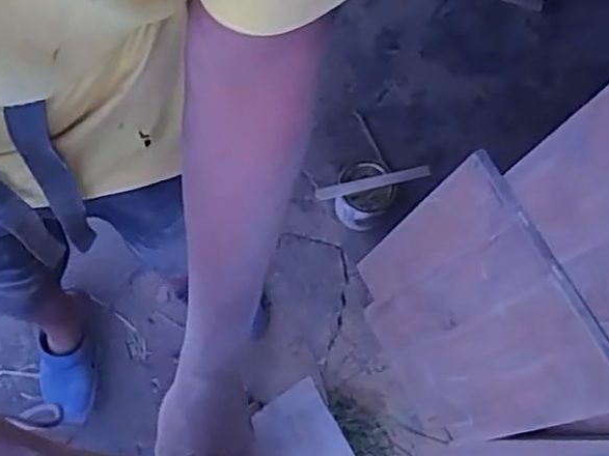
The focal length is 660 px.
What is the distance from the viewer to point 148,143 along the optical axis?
0.532m

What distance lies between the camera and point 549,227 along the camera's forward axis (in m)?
0.794

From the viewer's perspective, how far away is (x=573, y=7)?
4.464 ft

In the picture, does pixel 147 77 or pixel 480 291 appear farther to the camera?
pixel 480 291

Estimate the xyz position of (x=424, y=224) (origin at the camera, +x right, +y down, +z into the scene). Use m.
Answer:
(0.177, -0.005, 0.977)

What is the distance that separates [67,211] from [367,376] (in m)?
0.757

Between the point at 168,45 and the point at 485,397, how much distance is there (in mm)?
703

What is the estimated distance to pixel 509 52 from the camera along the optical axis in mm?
1386

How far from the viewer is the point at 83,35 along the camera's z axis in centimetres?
36.1

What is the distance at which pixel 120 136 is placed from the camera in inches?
20.27

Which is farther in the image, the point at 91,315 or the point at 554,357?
the point at 91,315

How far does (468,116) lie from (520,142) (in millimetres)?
113

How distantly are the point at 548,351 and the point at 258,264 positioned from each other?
1.663 ft

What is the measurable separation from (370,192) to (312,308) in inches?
9.42

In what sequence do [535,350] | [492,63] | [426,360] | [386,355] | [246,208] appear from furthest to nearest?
[492,63] > [386,355] > [426,360] > [535,350] > [246,208]

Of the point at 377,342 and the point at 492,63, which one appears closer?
the point at 377,342

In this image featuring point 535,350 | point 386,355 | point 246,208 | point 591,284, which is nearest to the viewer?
point 246,208

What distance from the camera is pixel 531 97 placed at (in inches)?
52.40

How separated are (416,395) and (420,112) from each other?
54.9cm

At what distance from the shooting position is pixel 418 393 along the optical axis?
3.778ft

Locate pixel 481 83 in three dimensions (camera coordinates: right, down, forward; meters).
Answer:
(0.363, -0.296, 1.366)

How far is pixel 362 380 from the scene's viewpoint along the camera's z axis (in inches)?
46.81

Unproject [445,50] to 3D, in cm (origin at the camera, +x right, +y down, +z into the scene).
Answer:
(28.8, -36.4, 136.2)
